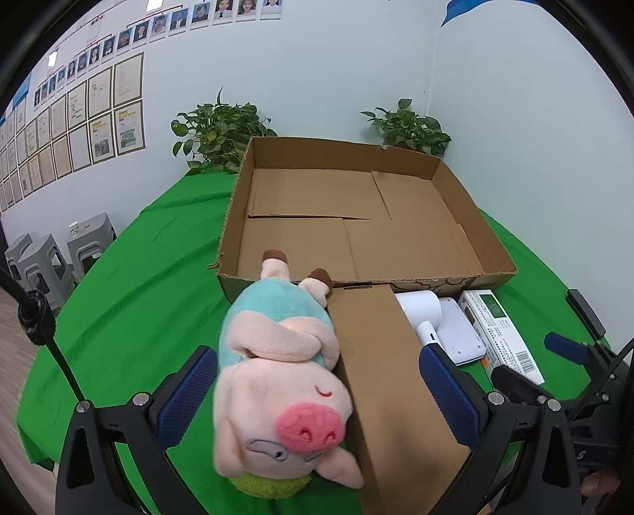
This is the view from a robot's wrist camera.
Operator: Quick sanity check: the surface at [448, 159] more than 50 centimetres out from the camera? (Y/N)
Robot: Y
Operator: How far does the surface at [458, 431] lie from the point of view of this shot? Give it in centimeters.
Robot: about 6.7 centimetres
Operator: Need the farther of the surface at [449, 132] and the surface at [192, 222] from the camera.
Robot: the surface at [449, 132]
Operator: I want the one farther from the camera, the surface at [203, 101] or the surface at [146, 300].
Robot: the surface at [203, 101]
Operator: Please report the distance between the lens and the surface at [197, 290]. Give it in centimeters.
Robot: about 34.8 centimetres
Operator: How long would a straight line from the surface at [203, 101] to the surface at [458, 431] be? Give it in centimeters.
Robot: about 153.1 centimetres
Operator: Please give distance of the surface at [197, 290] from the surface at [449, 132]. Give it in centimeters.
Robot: about 127.5 centimetres
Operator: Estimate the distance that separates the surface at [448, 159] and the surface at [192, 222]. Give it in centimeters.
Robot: about 117.5 centimetres
